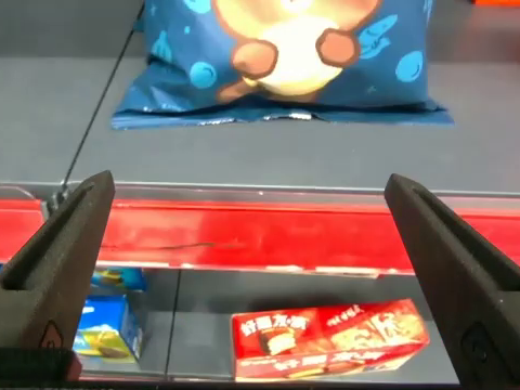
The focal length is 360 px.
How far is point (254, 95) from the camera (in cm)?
20.1
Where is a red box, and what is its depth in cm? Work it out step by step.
Pixel: (350, 339)
Opposite edges: (234, 349), (427, 332)
Apparent size = sqrt((427 - 234)^2 + (349 - 332)^2) = 194 px
Physical size ≈ 23.2 cm
Distance = focal length * physical size / apparent size = 360 * 23.2 / 194 = 43.1 cm
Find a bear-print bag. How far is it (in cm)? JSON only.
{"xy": [256, 60], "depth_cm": 17.4}
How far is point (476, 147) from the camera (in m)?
0.198
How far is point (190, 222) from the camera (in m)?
0.191
